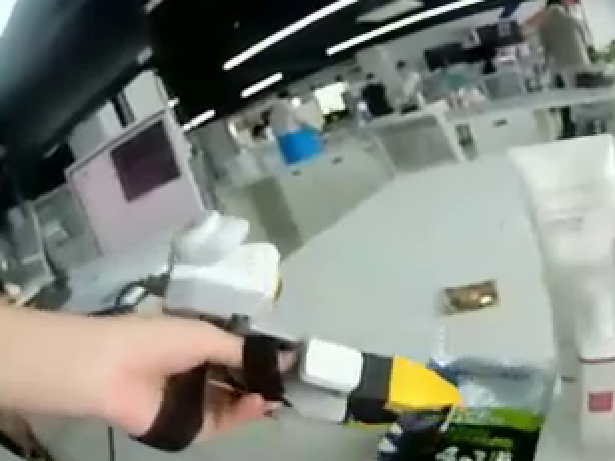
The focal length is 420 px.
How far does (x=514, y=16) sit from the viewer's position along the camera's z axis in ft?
12.567

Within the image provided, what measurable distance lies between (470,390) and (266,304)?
0.181 meters

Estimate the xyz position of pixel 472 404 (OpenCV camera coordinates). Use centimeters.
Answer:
(12.6, 12.9, 28.4)

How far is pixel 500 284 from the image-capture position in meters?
0.450

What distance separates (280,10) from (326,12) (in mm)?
514

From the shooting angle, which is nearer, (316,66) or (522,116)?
(522,116)

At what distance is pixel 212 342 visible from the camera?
0.748 ft

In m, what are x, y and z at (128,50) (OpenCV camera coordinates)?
(-0.267, -0.282, 0.561)

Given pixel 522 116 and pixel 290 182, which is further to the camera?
pixel 290 182

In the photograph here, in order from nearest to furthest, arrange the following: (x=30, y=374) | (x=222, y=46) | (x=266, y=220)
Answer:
(x=30, y=374)
(x=266, y=220)
(x=222, y=46)

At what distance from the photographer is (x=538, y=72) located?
362.2 cm

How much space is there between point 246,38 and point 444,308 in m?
4.812

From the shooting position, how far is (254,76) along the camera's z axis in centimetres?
486.5

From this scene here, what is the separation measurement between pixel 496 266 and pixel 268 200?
10.628 feet

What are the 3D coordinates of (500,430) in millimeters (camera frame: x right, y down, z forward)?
(134, 134, 246)

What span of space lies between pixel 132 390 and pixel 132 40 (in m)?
0.537

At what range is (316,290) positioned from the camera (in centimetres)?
65.3

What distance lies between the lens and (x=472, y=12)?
401.6 centimetres

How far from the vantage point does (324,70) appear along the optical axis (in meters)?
4.739

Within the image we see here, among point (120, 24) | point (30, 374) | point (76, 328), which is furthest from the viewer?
point (120, 24)

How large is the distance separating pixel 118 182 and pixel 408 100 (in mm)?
4298

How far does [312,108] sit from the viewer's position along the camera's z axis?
4.878m

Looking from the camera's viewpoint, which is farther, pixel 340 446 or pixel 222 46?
pixel 222 46
